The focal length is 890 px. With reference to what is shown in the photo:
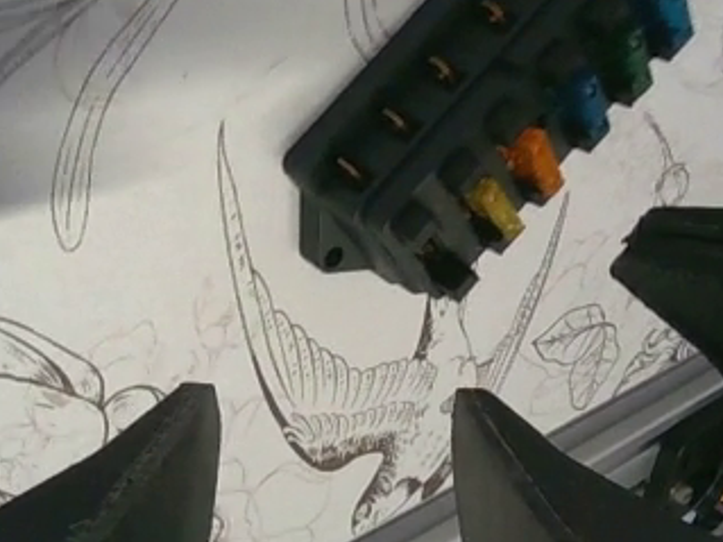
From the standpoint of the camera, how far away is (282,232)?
20.8 centimetres

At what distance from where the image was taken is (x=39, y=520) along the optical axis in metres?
0.086

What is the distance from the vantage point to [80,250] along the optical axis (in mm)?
176

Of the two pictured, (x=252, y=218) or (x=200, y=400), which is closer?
(x=200, y=400)

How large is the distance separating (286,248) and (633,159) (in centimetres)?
13.5

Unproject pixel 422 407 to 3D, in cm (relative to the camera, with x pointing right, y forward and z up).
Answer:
(1.9, 28.2, -4.3)

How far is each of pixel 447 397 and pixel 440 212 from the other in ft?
0.355

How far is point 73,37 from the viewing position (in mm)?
155

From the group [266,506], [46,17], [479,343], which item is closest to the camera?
[46,17]

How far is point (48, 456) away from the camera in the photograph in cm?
19.6

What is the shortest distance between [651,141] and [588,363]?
0.300 feet

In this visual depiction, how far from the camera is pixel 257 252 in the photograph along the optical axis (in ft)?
0.677

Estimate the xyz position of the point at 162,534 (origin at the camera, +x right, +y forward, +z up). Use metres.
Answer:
(-0.024, 0.104, -0.031)

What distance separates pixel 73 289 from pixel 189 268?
27 mm

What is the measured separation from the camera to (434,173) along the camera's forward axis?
7.40 inches

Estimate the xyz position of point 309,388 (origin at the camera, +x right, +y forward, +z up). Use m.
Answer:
(-0.014, 0.242, -0.032)

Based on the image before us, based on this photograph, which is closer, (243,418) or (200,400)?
(200,400)

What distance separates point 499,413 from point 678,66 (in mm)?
192

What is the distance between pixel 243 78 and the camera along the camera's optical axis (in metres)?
0.181

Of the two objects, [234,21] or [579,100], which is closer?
[234,21]

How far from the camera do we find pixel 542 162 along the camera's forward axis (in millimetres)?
197

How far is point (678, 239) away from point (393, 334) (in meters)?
0.094

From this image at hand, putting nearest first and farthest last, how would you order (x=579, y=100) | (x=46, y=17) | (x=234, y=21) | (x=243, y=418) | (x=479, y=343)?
(x=46, y=17), (x=234, y=21), (x=579, y=100), (x=243, y=418), (x=479, y=343)
